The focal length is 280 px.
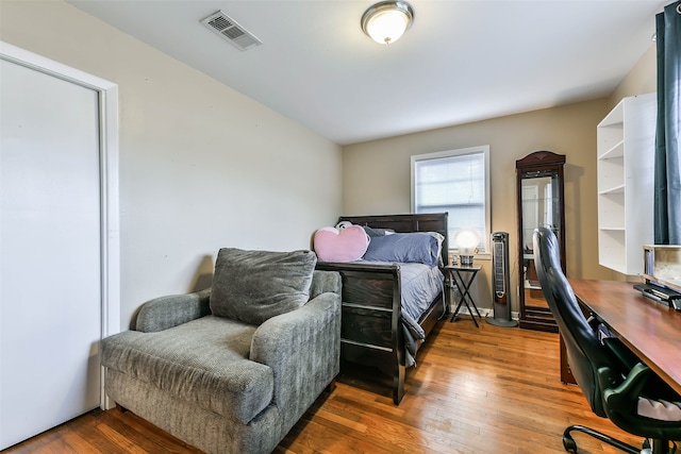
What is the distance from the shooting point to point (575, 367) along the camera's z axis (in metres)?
1.13

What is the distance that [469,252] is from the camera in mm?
3385

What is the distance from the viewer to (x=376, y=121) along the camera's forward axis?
11.1ft

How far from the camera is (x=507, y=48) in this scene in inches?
77.8

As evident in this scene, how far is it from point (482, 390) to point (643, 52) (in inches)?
108

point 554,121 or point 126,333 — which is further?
point 554,121

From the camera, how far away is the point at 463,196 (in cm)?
354

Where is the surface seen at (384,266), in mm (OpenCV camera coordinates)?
(298, 265, 1855)

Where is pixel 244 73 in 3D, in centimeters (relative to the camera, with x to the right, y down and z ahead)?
(-81, -128, 231)

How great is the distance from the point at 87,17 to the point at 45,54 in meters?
0.37

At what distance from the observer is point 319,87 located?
2545mm

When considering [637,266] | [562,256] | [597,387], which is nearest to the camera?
[597,387]

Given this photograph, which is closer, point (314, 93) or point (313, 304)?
point (313, 304)

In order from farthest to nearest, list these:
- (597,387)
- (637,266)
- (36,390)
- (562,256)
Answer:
(562,256), (637,266), (36,390), (597,387)

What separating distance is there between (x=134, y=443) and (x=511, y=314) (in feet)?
11.6

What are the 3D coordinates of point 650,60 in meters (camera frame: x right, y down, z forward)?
(2.23, -1.20, 1.98)

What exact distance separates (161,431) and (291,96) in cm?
275

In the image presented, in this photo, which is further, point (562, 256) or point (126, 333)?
point (562, 256)

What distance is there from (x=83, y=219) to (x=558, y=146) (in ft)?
14.0

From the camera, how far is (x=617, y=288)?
5.58ft

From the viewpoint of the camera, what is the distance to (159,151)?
1.98m

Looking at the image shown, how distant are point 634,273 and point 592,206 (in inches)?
52.9

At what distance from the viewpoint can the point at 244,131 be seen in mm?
2664
